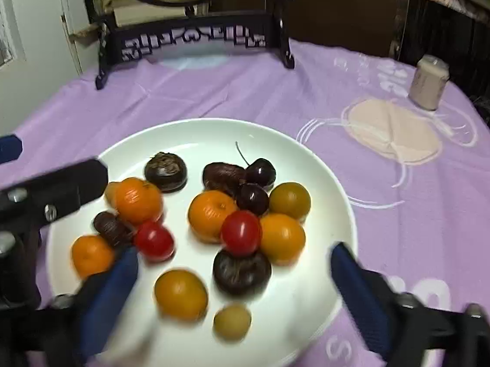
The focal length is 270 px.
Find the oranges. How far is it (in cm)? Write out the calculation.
Pixel: (212, 216)
Edges: (197, 238), (221, 192)
Span in the image = sqrt((221 - 197)^2 + (238 - 192)^2) = 52 px
Real span ≈ 4.1 cm
Depth = focal length * real span / span in the image = 270 * 4.1 / 52 = 21.3 cm
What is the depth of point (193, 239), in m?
0.219
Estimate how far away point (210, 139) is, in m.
0.286
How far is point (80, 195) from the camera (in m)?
0.091
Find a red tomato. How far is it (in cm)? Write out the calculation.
Pixel: (240, 232)
Edges: (240, 209), (240, 256)
Span in the image = 256 - 209 = 47 px
Real span ≈ 3.2 cm
Depth = focal length * real span / span in the image = 270 * 3.2 / 47 = 18.4 cm
